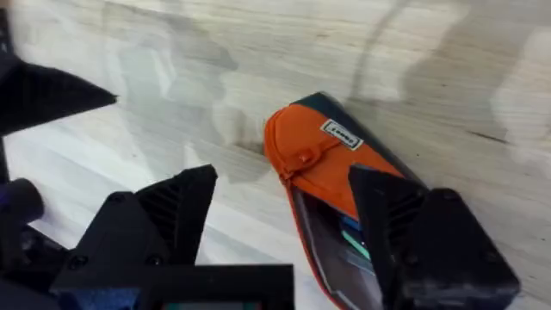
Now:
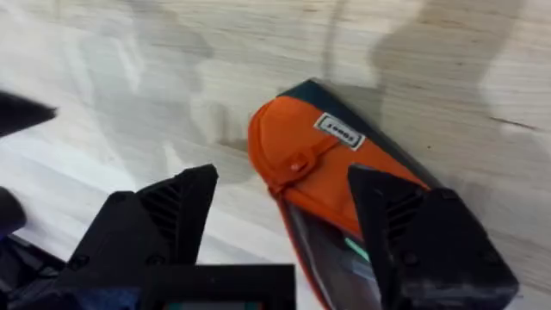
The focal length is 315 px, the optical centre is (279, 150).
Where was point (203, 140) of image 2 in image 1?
[221, 142]
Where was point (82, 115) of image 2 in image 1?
[112, 115]
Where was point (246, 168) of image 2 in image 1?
[257, 167]
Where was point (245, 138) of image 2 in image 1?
[260, 139]
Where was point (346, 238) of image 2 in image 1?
[343, 231]
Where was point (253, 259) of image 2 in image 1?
[256, 255]
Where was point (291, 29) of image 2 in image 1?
[305, 50]
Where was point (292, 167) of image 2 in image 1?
[300, 158]
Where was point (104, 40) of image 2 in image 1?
[142, 50]
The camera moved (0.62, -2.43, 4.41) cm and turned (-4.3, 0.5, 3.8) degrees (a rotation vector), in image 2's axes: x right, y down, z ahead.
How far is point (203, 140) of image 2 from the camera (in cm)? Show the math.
In image 1: (221, 142)
Lens distortion: small
With the camera's turn undone = (221, 142) rotated by (4.3, -0.5, -3.8) degrees = (217, 122)
Disparity in y = 122 − 140 = -18 px
Pixels from centre = 122 − 150 = -28 px
Depth = (focal length × move down − pixels from centre × move ahead) ÷ disparity = (315 × (-2.43) − (-28) × 4.41) ÷ (-18) = (-765.45 − (-123.48)) ÷ (-18) = -641.97 ÷ (-18) = 35.7 cm
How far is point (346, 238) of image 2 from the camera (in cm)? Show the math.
In image 1: (343, 231)
Lens distortion: small
With the camera's turn undone = (343, 231) rotated by (4.3, -0.5, -3.8) degrees = (344, 202)
Disparity in y = 202 − 238 = -36 px
Pixels from centre = 202 − 150 = 52 px
Depth = (focal length × move down − pixels from centre × move ahead) ÷ disparity = (315 × (-2.43) − 52 × 4.41) ÷ (-36) = (-765.45 − 229.32) ÷ (-36) = -994.77 ÷ (-36) = 27.6 cm
